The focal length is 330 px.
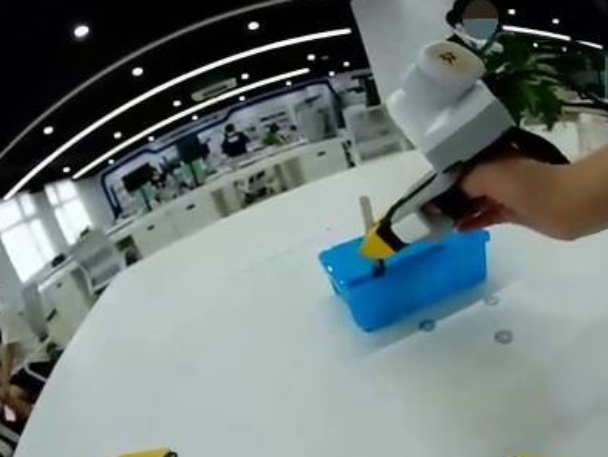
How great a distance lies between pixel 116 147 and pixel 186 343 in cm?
597.2

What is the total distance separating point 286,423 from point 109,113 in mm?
5543

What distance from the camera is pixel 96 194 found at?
522.0 centimetres

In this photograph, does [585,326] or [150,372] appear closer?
[585,326]

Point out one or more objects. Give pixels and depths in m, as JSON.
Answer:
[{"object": "container", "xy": [406, 285], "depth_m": 0.296}]

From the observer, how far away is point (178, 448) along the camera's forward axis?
235 mm

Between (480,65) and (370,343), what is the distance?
25.1 cm

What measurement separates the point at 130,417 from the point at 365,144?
9.175 ft

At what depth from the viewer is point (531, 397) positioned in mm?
164

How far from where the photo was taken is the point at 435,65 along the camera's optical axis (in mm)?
164

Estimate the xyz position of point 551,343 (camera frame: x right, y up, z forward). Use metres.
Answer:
(0.203, -0.085, 0.200)

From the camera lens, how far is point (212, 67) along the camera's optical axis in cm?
442.4

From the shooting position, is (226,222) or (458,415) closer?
(458,415)

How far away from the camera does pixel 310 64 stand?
5.04 metres

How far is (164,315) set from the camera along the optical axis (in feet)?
1.73

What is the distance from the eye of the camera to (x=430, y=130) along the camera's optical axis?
18.9cm

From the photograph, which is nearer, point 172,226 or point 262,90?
point 172,226

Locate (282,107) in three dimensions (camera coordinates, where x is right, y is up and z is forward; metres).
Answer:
(-0.402, 2.044, 5.239)
